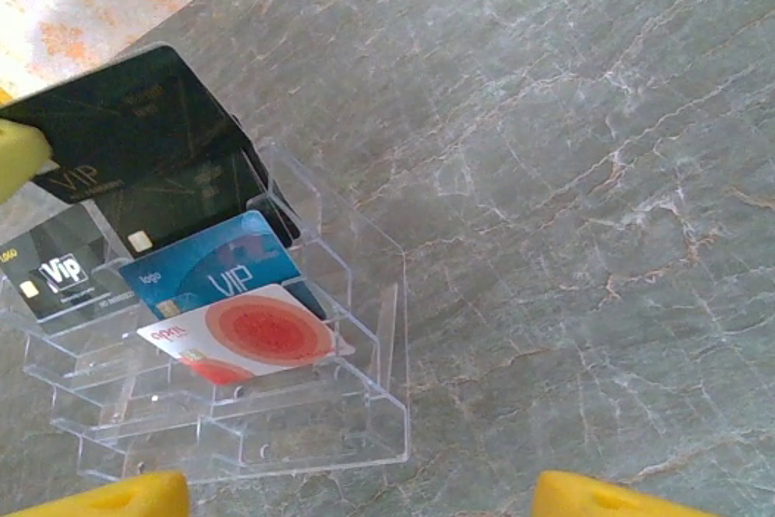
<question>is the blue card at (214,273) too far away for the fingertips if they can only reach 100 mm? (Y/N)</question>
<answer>Y</answer>
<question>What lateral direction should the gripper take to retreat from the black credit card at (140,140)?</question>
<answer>right</answer>
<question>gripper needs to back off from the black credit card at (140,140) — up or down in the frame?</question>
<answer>down</answer>
